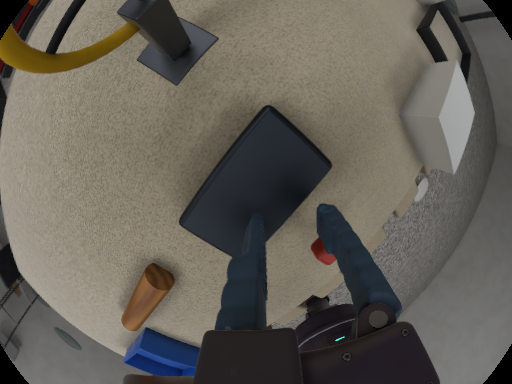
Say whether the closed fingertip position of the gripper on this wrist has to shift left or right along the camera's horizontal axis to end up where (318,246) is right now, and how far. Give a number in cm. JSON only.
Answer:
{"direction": "right", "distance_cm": 7.6}

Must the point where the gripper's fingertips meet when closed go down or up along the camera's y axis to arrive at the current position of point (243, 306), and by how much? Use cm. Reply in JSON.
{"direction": "down", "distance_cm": 2.4}

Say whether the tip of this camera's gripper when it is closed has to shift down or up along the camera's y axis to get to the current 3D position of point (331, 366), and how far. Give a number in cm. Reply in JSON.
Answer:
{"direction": "down", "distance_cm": 2.6}

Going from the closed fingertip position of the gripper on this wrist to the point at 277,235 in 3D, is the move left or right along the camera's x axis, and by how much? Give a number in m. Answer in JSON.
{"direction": "right", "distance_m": 0.026}

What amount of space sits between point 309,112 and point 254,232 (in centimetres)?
17.9

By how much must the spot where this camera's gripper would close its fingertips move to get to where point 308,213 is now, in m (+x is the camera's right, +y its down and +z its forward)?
(0.075, -0.004, 0.077)

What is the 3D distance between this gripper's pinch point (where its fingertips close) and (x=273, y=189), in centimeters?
4.2

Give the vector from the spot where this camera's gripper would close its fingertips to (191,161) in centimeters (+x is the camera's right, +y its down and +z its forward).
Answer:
(-9.7, -8.0, 3.1)

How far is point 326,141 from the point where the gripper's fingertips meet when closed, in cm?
15.2

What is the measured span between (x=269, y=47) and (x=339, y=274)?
0.448 metres

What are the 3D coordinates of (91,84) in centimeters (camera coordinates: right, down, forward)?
(-26.7, -17.5, 16.4)

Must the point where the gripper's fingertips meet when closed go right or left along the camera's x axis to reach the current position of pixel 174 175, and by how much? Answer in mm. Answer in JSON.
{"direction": "left", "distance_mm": 124}

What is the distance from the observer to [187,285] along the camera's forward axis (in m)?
0.305

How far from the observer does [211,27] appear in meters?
0.169

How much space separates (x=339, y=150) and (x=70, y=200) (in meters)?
0.504

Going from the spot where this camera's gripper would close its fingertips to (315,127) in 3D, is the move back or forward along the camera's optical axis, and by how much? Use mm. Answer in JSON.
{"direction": "forward", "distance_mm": 33}

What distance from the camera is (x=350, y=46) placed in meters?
0.191

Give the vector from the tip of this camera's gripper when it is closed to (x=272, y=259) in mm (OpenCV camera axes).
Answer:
(20, 81, 101)

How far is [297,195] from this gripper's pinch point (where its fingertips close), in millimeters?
52

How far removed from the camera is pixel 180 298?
31.8 centimetres
